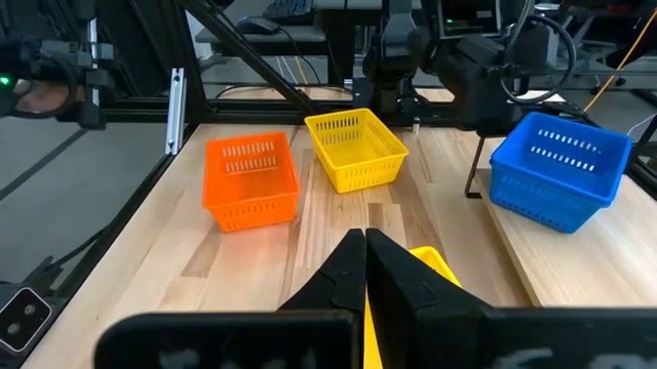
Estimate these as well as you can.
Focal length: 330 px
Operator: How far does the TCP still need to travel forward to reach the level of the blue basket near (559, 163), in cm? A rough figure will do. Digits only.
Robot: 32
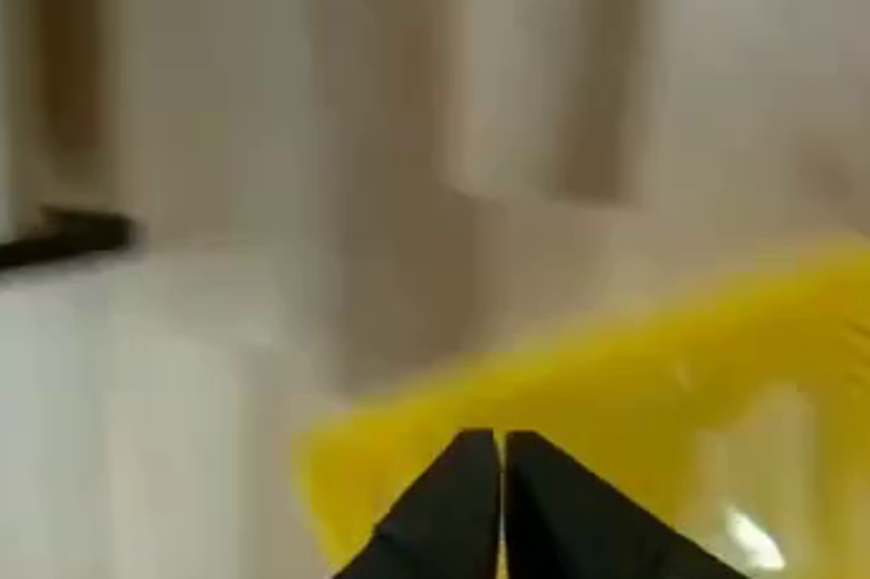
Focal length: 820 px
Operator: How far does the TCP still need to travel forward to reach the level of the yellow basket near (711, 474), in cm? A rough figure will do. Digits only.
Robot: 7
